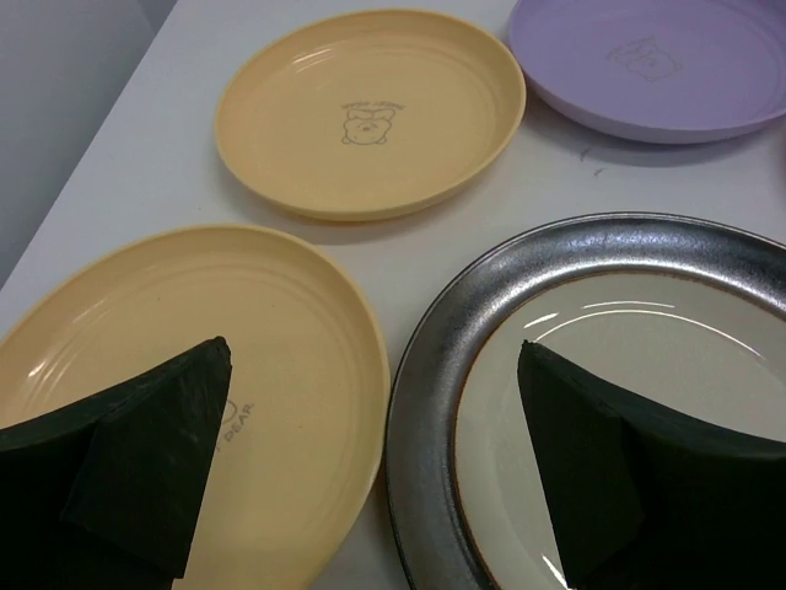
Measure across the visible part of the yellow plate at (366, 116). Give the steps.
Physical size ≈ 19.4 cm
Edges: (217, 137), (524, 93)
Size in the image = √((524 − 217)² + (137 − 93)²) = 310 px
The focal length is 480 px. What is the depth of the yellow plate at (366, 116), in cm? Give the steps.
Depth = focal length × physical size ÷ size in the image = 480 × 19.4 ÷ 310 = 30.0 cm
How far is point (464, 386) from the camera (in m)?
0.217
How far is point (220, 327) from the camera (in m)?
0.252
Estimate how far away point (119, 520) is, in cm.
8.7
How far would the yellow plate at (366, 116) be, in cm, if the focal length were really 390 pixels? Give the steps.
Depth = focal length × physical size ÷ size in the image = 390 × 19.4 ÷ 310 = 24.4 cm
